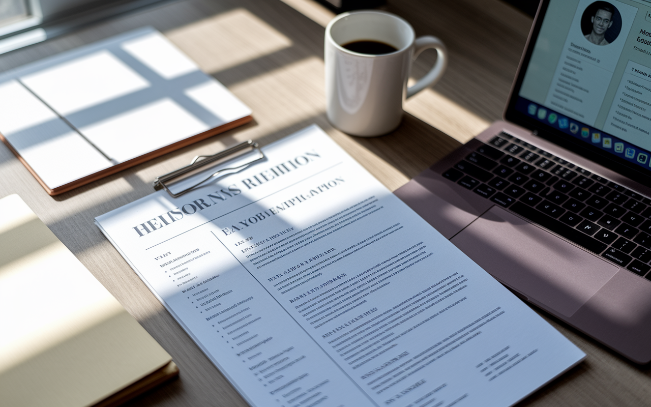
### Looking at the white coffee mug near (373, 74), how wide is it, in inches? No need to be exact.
3 inches

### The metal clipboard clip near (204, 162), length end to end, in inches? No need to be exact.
3 inches

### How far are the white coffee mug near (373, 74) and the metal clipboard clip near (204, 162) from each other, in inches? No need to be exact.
6 inches

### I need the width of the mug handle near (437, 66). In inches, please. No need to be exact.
1 inch

